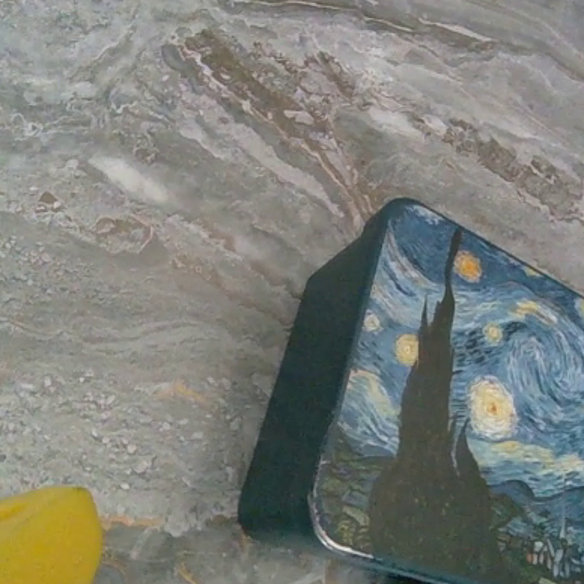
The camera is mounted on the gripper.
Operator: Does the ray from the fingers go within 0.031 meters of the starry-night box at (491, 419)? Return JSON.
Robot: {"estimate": false}
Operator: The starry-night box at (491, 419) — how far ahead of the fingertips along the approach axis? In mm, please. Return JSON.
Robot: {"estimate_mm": 105}
